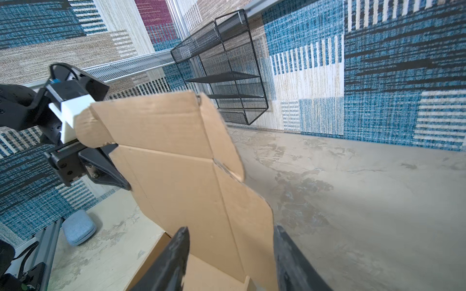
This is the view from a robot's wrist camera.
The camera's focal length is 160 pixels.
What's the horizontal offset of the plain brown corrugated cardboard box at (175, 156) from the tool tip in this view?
Just about 4.9 centimetres left.
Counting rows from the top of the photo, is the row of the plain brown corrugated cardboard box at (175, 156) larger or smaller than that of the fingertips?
The row number is smaller for the plain brown corrugated cardboard box at (175, 156).
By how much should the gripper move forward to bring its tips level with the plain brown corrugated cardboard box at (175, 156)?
I'd say 6.2 centimetres.
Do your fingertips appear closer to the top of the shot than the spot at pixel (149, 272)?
Yes.
